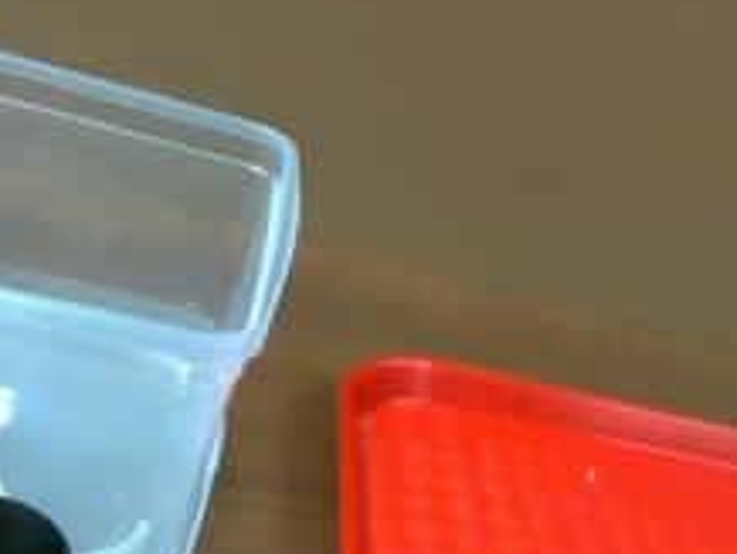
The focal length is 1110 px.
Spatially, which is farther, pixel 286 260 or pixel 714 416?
pixel 714 416

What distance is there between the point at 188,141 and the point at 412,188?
198mm

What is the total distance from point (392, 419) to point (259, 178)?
11.7cm

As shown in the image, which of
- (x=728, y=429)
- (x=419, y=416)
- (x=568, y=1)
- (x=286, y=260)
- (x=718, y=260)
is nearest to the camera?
(x=286, y=260)

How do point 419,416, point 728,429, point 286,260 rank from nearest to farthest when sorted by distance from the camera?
point 286,260
point 419,416
point 728,429

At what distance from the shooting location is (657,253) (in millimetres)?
628

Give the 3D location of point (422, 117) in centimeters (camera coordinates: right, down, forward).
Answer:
(3.0, -8.3, 59.6)

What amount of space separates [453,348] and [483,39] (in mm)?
159

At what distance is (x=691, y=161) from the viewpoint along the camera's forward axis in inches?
23.82

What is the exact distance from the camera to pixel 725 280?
2.084 feet

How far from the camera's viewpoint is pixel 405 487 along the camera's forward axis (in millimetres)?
431

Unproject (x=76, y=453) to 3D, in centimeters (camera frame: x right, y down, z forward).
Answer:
(-8.1, 4.9, 30.7)

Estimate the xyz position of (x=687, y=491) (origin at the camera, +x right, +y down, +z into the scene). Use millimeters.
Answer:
(145, 97, 486)

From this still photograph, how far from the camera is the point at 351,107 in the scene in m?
0.593

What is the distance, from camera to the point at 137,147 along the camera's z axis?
439 millimetres

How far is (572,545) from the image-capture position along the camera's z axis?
16.81 inches

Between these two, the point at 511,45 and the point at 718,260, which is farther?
the point at 718,260

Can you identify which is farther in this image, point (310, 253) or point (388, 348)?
point (310, 253)

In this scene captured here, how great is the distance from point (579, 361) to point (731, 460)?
10.0 centimetres

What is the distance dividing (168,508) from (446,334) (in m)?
0.270

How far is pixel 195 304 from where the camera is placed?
1.516ft

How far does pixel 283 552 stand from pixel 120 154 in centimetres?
16.8

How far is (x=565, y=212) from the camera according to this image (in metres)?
0.618
